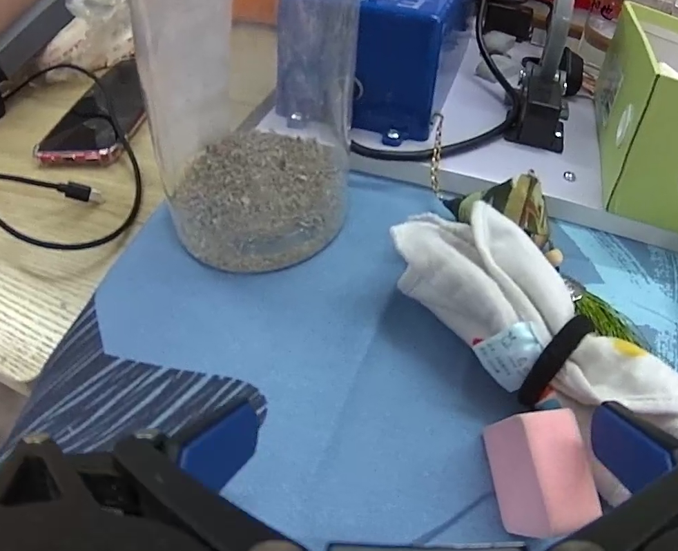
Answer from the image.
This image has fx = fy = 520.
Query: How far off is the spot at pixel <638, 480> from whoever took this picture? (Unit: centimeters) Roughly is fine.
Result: Approximately 10 centimeters.
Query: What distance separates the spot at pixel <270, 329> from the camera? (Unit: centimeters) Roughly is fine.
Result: Somewhere near 23 centimeters.
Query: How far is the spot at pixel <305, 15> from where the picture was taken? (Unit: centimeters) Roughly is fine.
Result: Maybe 17 centimeters.
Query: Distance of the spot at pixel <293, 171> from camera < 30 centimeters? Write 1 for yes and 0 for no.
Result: 1
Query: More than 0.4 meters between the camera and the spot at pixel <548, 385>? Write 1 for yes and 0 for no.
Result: 0
